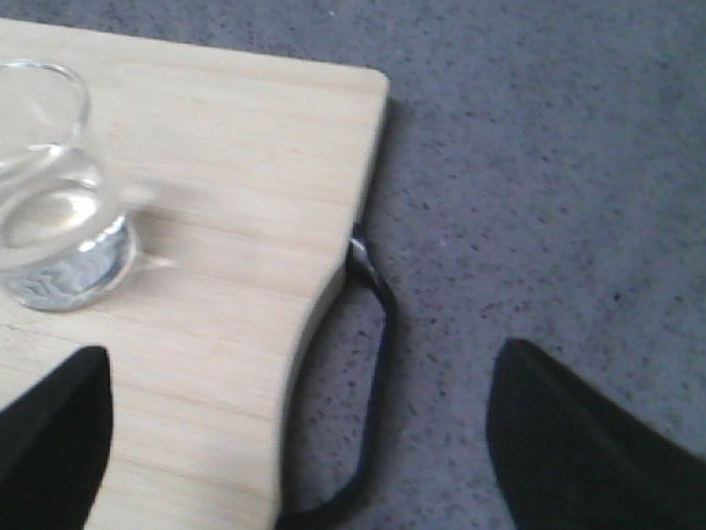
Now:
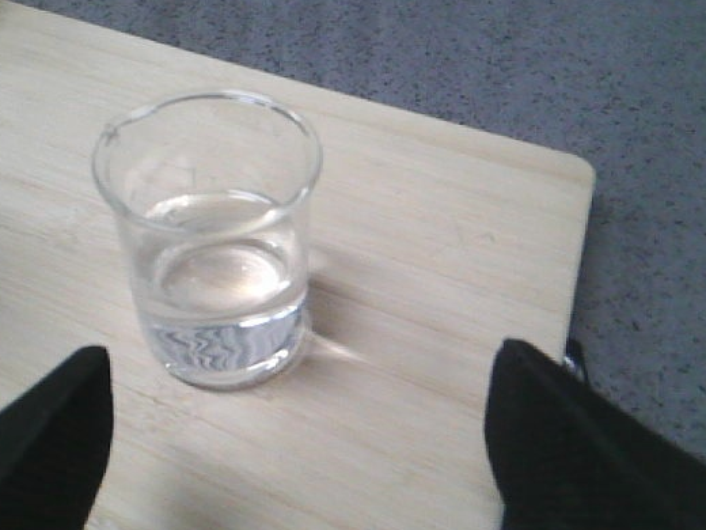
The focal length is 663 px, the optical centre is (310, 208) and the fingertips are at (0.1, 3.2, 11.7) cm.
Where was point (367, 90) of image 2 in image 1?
[205, 34]
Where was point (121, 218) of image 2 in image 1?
out of view
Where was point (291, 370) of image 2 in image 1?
[124, 285]
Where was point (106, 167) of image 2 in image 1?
out of view
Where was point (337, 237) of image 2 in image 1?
[164, 171]
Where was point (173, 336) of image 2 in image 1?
[13, 273]
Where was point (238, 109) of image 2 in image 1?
[16, 74]
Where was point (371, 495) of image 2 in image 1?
[188, 367]
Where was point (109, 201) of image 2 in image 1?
out of view
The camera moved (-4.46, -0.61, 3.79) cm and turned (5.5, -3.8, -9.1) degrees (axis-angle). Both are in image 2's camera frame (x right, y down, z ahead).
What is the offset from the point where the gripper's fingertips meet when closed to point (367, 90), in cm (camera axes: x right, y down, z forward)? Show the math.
In image 1: (205, 34)
Lens distortion: small
Without the rotation = (205, 34) rotated by (-5.5, 3.8, 9.1) degrees = (274, 91)
Shift in x = 274 - 367 = -93 px
Pixels from centre = 274 - 310 = -36 px
Depth = (focal length * move right - pixels from centre * move ahead) / shift = (663 * (-4.46) - (-36) * 3.79) / (-93) = (-2956.98 - (-136.44)) / (-93) = -2820.54 / (-93) = 30.3 cm
Right of the camera = (x - centre x) * depth / focal length = (367 - 310) * 30.3 / 663 = 2.6 cm
Down from the camera = (y - centre y) * depth / focal length = (90 - 208) * 30.3 / 663 = -5.4 cm
Offset = (right, down, depth) - fingertips = (2.6, -5.4, 30.3) - (0.1, 3.2, 11.7) = (2.5, -8.6, 18.6) cm
Is that point where the fingertips would close? no
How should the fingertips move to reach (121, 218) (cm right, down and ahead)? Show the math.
In image 1: out of view, so can't triangulate
Depth: about 13.6 cm
Right of the camera = (x - centre x) * depth / focal length = (121 - 310) * 13.6 / 663 = -3.9 cm
Down from the camera = (y - centre y) * depth / focal length = (218 - 208) * 13.6 / 663 = 0.2 cm
Offset = (right, down, depth) - fingertips = (-3.9, 0.2, 13.6) - (0.1, 3.2, 11.7) = (-4.0, -3.0, 1.9) cm
Is that point where the fingertips would close? no
